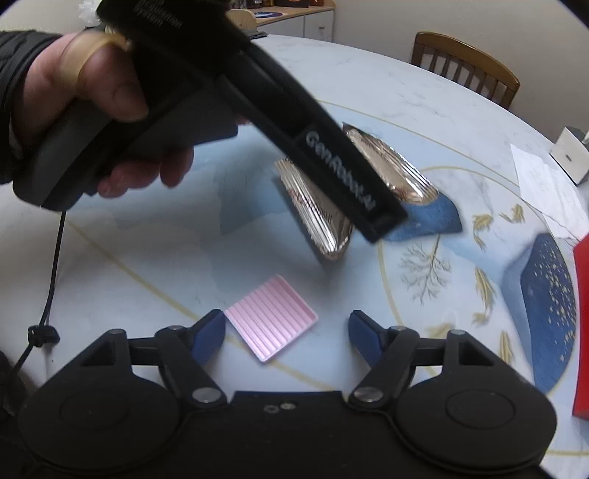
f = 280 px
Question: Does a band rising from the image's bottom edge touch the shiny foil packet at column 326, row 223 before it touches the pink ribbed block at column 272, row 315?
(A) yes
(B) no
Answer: B

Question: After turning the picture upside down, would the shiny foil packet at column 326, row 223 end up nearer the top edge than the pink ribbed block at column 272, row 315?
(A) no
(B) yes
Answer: A

